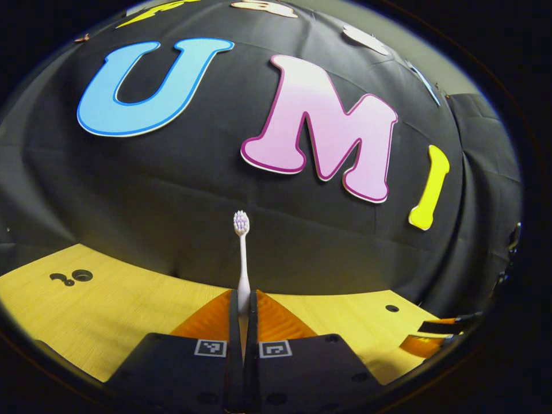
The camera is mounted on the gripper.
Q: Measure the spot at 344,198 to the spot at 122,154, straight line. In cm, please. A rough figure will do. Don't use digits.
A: forty-five centimetres
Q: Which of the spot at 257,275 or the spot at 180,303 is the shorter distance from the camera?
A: the spot at 180,303
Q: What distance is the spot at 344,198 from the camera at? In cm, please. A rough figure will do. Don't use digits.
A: thirty-seven centimetres
